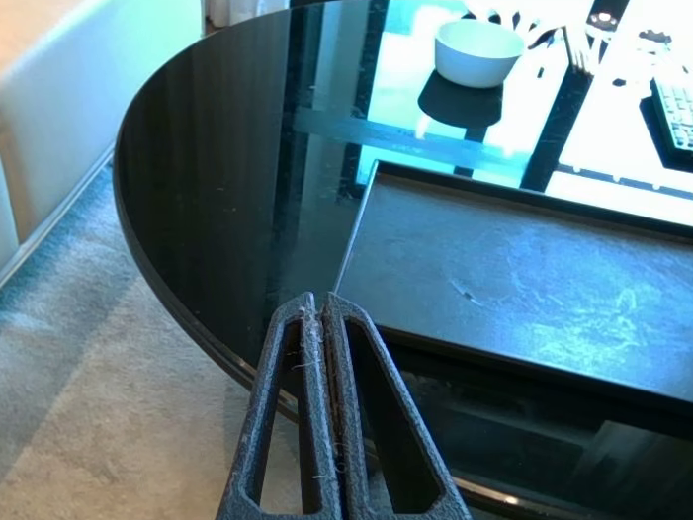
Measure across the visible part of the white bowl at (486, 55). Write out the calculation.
Actual span ≈ 10.3 cm
Edges: (435, 47), (516, 60)
Span in pixels = √((516 − 435)² + (60 − 47)²) = 82 px
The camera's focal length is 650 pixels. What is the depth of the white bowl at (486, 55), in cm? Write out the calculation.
Distance = focal length × actual span / span in pixels = 650 × 10.3 / 82 = 81.6 cm
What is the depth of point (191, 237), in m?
0.584
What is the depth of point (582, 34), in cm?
97.7
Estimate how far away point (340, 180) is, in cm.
67.0
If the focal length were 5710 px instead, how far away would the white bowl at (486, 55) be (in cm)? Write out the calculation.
Distance = focal length × actual span / span in pixels = 5710 × 10.3 / 82 = 717.2 cm
